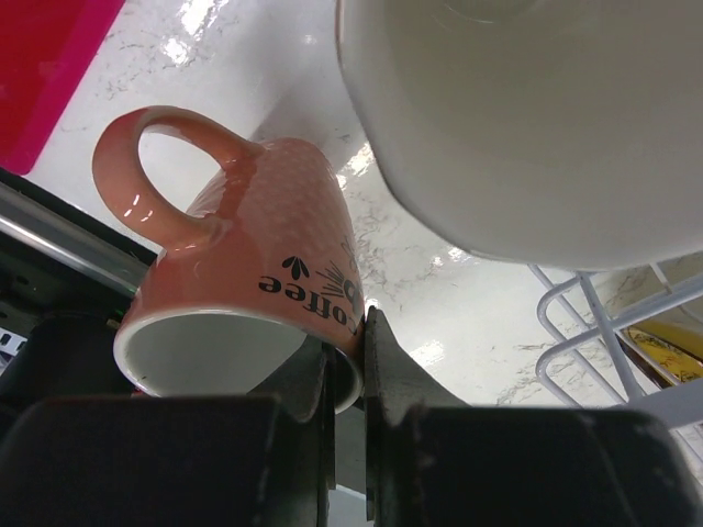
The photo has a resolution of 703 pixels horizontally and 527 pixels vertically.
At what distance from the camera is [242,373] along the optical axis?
15.0 cm

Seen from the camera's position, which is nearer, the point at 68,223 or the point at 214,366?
the point at 214,366

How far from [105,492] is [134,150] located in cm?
8.8

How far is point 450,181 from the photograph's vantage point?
7.1 centimetres

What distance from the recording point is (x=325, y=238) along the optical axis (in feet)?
0.417

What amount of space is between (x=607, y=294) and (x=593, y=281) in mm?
16

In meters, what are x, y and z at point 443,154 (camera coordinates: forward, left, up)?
(0.073, -0.015, 0.019)

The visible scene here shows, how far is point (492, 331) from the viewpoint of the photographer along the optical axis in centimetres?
26.5

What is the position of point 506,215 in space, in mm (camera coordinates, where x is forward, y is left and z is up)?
(76, -26, 9)

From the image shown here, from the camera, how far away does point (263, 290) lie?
102mm

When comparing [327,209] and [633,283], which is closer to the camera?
[327,209]

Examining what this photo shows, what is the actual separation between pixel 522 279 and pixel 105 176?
0.667 ft

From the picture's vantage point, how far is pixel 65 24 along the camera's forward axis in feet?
0.508

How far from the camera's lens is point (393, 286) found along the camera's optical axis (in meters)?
0.241

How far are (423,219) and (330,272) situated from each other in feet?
0.172

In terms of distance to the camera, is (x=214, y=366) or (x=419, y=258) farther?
(x=419, y=258)

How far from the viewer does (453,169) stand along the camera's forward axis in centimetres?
7.3
